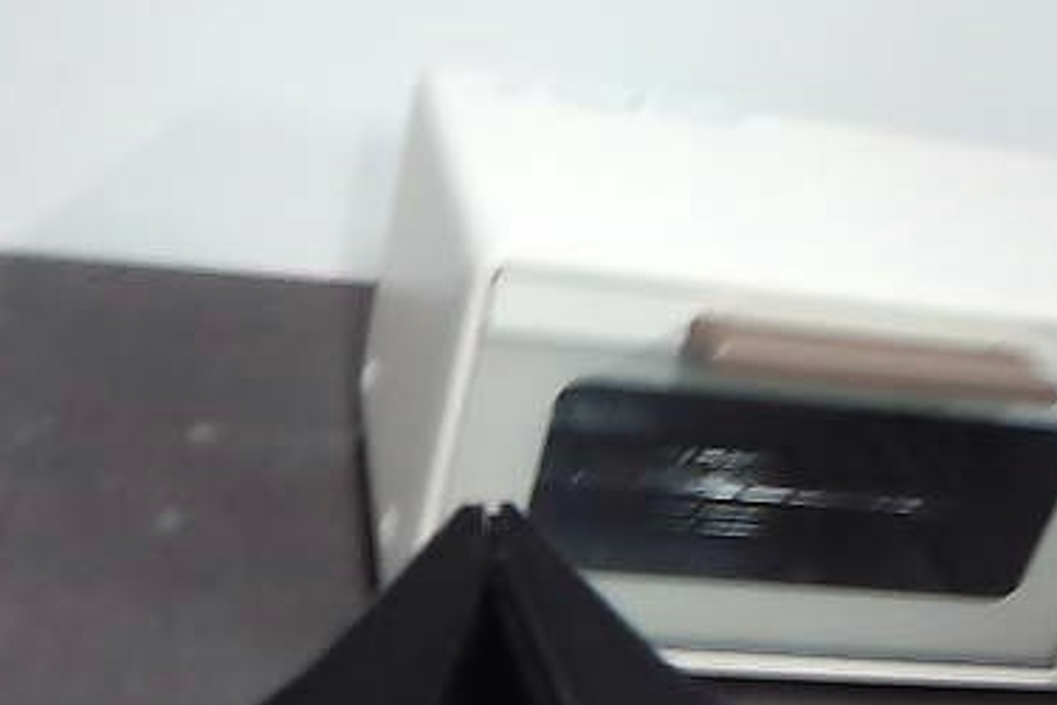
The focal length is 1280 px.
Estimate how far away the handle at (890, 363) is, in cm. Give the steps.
Physical size ~ 13.6 cm
Edges: (687, 340), (1056, 383)
Apparent size = sqrt((1056 - 687)**2 + (383 - 340)**2) = 371 px
Depth = focal length * physical size / apparent size = 1280 * 13.6 / 371 = 46.9 cm
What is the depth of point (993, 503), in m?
0.525
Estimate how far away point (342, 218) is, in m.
0.832
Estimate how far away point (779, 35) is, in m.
0.826
